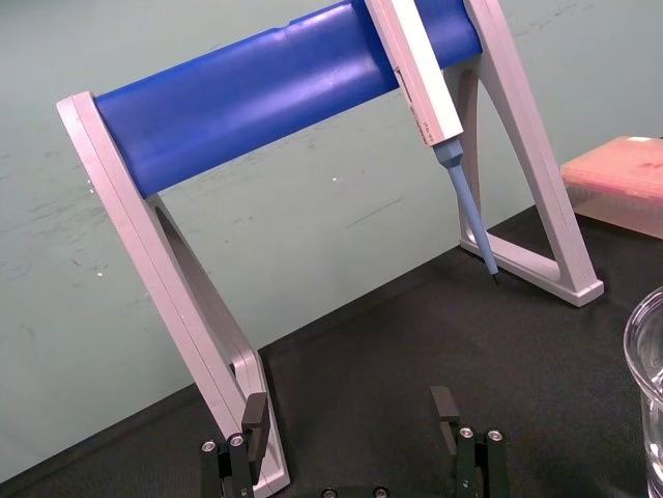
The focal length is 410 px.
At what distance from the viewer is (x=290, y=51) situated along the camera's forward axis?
0.27 meters

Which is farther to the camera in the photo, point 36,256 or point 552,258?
point 36,256

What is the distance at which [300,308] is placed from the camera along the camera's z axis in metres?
0.77

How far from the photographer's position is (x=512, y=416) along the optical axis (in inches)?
10.55

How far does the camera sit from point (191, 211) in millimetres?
655

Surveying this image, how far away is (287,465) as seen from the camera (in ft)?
0.98

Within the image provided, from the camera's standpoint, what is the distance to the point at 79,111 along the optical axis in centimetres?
24.8

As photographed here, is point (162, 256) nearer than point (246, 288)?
Yes

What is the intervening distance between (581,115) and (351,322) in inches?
26.11

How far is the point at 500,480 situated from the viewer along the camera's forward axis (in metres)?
0.13

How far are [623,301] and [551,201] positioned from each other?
0.318 ft

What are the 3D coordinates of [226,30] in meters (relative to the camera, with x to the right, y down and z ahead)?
(-0.154, -0.309, 0.577)

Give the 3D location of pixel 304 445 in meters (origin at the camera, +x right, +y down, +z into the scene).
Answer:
(-0.024, 0.149, 0.310)

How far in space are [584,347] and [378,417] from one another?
15.7 cm

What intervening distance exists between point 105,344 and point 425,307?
59.1 cm

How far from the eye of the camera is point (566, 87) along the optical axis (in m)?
0.74

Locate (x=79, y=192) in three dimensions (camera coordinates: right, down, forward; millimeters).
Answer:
(-375, -83, 597)

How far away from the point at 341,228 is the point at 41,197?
45.8cm

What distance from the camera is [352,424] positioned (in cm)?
31.1

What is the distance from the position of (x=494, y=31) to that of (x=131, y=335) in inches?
27.58

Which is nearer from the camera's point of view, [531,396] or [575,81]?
[531,396]

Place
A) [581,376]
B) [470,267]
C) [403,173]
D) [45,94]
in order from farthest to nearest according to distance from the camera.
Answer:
1. [403,173]
2. [45,94]
3. [470,267]
4. [581,376]

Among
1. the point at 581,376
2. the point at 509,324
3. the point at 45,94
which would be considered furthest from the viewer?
the point at 45,94
